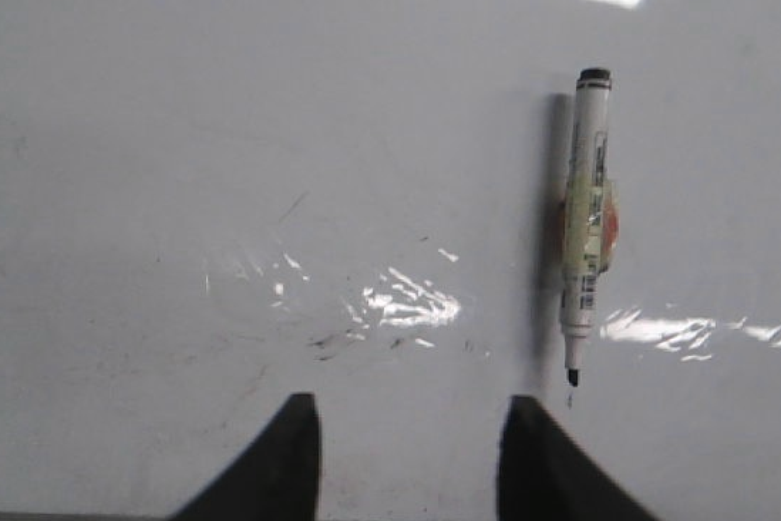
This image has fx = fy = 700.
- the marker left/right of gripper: right
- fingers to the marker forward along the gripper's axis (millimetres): 185
